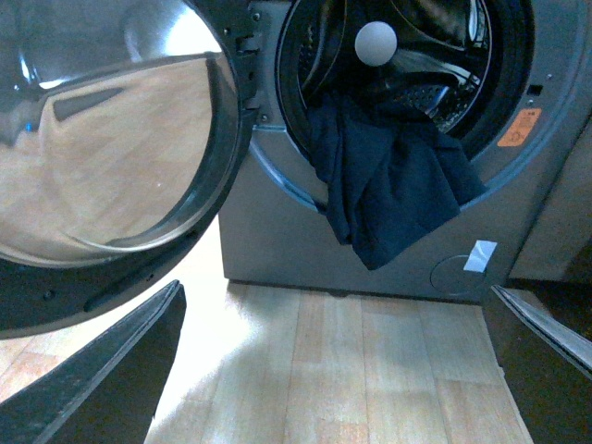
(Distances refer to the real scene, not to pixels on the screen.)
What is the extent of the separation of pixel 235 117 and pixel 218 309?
0.426m

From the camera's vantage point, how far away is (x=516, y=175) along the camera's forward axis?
636mm

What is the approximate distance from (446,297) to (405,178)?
1.004 feet

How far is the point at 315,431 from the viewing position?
64.9cm

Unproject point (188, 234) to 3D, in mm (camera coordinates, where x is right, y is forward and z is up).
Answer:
(-157, 540, -11)

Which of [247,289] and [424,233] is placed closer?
[424,233]

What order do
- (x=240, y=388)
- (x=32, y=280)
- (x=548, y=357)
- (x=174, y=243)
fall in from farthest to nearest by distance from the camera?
(x=240, y=388) > (x=174, y=243) > (x=32, y=280) > (x=548, y=357)

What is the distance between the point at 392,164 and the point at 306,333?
1.268 feet

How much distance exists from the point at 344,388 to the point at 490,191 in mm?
452

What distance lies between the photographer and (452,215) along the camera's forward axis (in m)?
0.594

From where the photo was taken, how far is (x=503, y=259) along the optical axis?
713 mm

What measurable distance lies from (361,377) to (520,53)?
2.040 ft

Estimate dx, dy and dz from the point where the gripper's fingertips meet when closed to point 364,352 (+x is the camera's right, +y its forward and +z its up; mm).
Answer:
(130, 645, -236)

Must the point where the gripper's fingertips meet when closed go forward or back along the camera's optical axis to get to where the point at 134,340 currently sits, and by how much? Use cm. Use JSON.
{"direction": "back", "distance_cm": 2.7}

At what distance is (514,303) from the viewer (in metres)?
0.088

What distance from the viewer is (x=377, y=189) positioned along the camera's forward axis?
0.613 m

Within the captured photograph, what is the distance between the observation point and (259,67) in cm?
55.9

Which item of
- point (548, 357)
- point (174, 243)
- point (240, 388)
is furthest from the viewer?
point (240, 388)

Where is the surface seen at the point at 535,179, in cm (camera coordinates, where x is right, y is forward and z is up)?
(41.8, 63.8, 8.2)

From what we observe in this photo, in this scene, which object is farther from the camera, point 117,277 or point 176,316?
point 117,277

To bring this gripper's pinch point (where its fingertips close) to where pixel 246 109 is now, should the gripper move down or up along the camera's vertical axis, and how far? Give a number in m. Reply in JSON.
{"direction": "up", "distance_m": 0.205}

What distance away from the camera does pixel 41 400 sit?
0.061 meters

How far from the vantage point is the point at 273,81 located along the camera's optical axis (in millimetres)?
570

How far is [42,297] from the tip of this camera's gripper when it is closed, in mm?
342

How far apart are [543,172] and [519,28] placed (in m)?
0.237

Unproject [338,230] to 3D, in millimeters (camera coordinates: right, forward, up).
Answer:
(75, 656, -6)

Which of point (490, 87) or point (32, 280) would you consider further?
point (490, 87)
